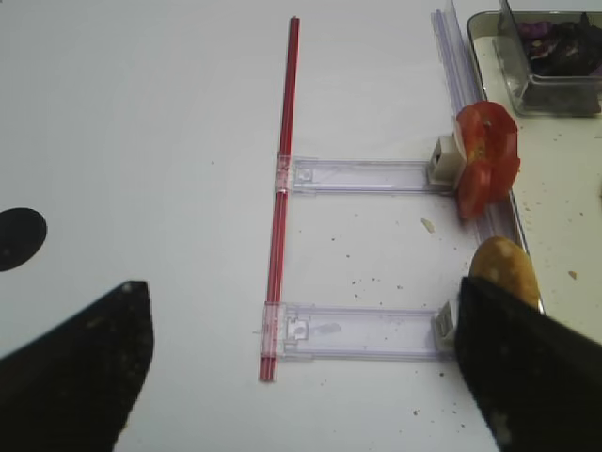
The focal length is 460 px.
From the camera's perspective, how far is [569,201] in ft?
1.260

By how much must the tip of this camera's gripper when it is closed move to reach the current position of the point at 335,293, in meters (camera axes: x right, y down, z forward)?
(0.024, 0.039, 0.227)

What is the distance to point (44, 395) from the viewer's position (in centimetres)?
7.3

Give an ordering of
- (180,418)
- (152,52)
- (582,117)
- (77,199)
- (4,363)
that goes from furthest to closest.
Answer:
(152,52)
(582,117)
(77,199)
(180,418)
(4,363)

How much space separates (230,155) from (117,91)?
151 mm

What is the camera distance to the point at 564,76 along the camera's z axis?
0.415 metres

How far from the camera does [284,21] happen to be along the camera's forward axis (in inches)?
20.92

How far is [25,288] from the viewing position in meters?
0.359

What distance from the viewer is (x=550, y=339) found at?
0.277 feet

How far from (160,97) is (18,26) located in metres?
0.224

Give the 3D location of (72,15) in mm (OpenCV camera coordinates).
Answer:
(-271, -223, 550)

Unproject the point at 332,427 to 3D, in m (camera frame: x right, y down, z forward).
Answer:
(0.019, 0.144, 0.299)

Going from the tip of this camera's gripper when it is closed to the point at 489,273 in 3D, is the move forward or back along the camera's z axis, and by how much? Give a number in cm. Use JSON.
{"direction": "forward", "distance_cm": 16.1}

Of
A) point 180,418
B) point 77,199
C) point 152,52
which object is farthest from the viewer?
point 152,52

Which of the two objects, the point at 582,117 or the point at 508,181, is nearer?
the point at 508,181

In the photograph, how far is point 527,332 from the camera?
88mm

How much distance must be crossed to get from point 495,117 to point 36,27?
51.1cm

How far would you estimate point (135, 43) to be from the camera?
1.697ft

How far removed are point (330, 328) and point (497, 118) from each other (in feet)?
0.662

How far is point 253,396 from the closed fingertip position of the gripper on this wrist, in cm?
21.7

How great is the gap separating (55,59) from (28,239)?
22.8 centimetres

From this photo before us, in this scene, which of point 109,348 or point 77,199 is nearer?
point 109,348

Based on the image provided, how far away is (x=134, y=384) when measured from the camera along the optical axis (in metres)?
0.108

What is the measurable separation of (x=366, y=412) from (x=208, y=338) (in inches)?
4.73

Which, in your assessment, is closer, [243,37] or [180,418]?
[180,418]

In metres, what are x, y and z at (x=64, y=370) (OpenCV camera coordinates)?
(-0.041, 0.028, 0.080)

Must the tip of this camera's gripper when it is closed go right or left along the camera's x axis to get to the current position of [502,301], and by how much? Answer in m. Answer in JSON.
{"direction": "right", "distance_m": 0.042}
